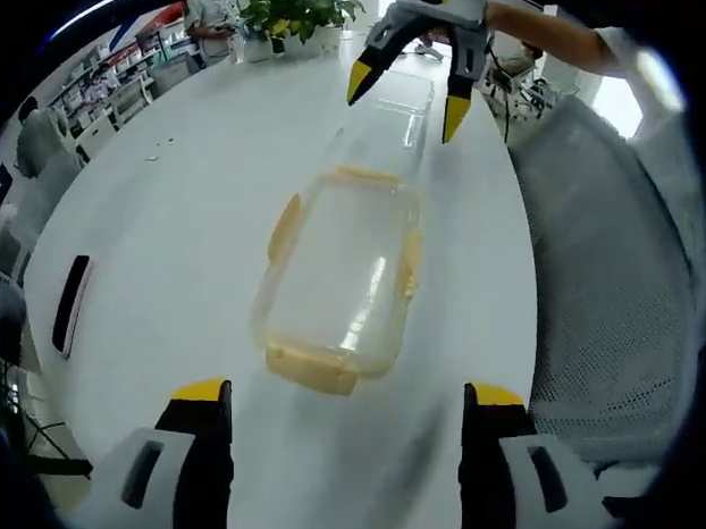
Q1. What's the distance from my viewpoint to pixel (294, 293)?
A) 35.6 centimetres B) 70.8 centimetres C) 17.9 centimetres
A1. C)

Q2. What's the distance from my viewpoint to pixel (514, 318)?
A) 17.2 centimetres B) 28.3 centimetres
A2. A)

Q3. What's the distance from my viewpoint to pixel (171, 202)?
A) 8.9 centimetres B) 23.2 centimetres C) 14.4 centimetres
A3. B)

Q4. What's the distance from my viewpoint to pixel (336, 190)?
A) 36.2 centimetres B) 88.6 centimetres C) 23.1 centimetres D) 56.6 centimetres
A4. C)

